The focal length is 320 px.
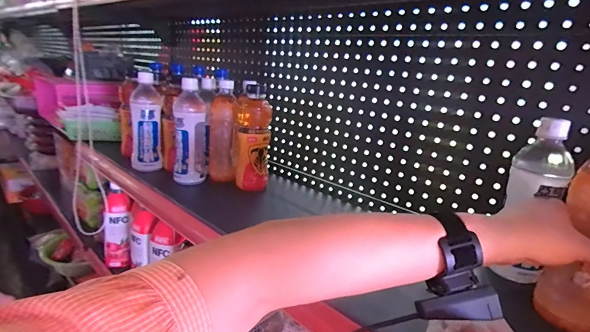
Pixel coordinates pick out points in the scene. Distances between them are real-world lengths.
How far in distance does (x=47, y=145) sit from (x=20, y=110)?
1.764 ft

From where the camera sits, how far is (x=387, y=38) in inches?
22.05

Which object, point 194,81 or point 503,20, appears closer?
point 503,20

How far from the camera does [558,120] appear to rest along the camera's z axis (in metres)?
0.390

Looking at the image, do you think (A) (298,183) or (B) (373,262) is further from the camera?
(A) (298,183)

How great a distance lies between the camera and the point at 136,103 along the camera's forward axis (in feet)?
2.269

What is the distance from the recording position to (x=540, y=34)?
423mm

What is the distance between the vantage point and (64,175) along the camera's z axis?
59.08 inches

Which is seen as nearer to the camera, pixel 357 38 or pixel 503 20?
pixel 503 20

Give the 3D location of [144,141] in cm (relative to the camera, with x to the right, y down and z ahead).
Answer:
(-33.1, -5.4, 70.8)

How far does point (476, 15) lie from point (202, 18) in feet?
2.280

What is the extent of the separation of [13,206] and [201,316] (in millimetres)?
2256

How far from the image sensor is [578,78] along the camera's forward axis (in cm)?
40.6

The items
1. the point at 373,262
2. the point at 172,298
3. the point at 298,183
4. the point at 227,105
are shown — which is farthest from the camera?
the point at 298,183

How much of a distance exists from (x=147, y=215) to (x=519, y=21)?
2.802 feet

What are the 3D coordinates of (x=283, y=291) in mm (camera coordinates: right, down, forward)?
(-9, 101, 258)

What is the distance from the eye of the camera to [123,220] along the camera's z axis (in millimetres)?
907

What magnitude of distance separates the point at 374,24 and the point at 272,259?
48.1 centimetres

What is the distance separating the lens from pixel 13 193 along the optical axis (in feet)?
6.382

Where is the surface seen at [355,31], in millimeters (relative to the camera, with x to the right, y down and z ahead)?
(112, -249, 598)

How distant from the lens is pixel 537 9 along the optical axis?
16.56 inches

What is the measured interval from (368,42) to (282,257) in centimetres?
46.7

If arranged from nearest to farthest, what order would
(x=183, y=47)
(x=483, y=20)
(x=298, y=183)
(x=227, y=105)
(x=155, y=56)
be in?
(x=483, y=20)
(x=227, y=105)
(x=298, y=183)
(x=183, y=47)
(x=155, y=56)
